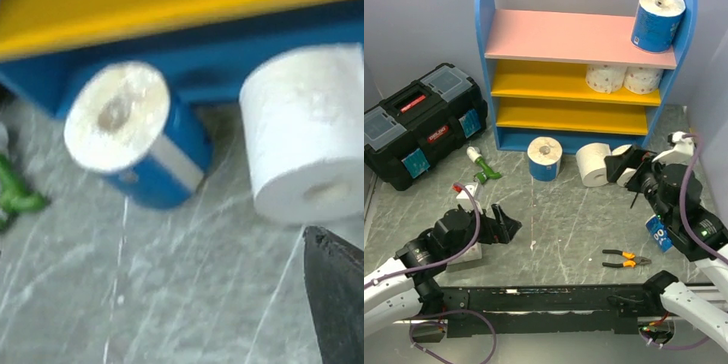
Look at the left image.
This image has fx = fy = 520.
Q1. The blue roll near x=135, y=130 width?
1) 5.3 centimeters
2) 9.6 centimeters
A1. 2)

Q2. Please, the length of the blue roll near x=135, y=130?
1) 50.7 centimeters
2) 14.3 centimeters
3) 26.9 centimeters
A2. 2)

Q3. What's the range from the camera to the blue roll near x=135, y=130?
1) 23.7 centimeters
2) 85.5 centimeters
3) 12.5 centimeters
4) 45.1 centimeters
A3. 4)

